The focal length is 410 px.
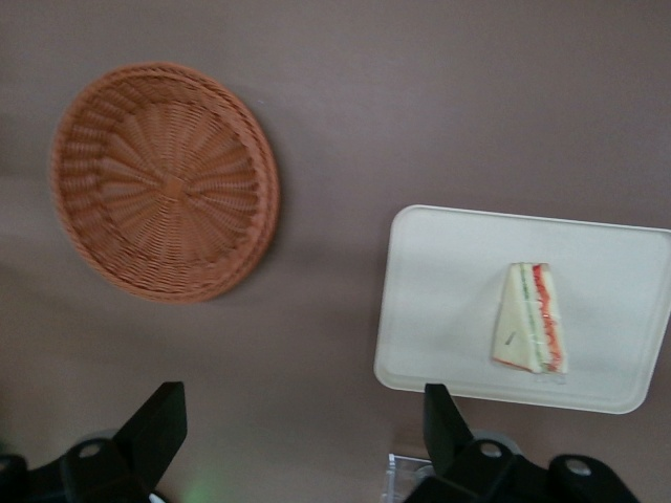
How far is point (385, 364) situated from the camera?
58.7cm

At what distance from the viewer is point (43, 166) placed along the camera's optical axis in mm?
562

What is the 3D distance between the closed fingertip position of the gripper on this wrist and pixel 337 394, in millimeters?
469

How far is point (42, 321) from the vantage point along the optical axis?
0.616 metres

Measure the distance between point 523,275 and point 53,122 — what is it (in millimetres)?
661

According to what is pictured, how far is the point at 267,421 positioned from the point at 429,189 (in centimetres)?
42.3

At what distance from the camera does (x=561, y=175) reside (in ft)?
1.689

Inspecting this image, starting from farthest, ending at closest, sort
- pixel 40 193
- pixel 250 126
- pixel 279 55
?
pixel 40 193 > pixel 279 55 > pixel 250 126

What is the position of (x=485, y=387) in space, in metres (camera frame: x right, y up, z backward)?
(0.213, -0.188, -0.585)

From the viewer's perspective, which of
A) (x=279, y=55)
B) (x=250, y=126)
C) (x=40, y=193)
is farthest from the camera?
(x=40, y=193)

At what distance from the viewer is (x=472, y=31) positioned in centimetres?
48.6

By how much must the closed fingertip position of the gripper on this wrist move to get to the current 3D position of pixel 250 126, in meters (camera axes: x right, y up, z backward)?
(-0.090, 0.204, -0.307)

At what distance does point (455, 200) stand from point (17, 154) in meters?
0.603

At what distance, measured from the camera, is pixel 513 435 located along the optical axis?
601 millimetres

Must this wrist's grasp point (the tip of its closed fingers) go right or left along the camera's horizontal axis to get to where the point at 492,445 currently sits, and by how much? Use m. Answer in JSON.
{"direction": "right", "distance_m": 0.051}

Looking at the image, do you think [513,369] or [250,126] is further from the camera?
[513,369]

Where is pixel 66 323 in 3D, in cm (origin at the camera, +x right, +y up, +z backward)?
(-41.3, -10.1, -61.4)

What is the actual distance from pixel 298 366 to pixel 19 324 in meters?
0.434

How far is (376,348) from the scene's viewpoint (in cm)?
58.5

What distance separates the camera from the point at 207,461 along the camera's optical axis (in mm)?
650

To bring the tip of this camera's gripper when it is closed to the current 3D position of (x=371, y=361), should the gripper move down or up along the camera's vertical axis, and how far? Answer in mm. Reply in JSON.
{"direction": "down", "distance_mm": 99}

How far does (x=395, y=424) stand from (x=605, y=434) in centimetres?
30.4

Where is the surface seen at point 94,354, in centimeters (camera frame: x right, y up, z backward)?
(-37.5, -15.1, -62.2)

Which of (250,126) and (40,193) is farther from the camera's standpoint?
(40,193)

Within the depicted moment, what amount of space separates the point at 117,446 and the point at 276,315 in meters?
0.477

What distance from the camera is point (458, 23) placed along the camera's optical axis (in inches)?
19.10
